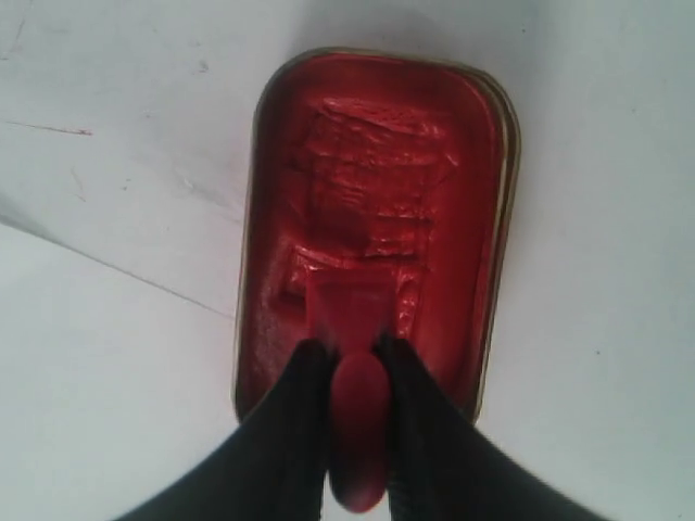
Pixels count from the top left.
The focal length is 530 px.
pixel [110, 457] vs the red stamp at [353, 315] closest: The red stamp at [353, 315].
pixel [292, 393] vs the open red ink tin at [445, 130] closest: Pixel [292, 393].
pixel [635, 245] vs pixel [25, 199] closest: Pixel [25, 199].
pixel [267, 300] depth from viewpoint: 18 cm.
range to pixel [20, 357]: 18 cm.
pixel [97, 151] observed depth: 17 cm.
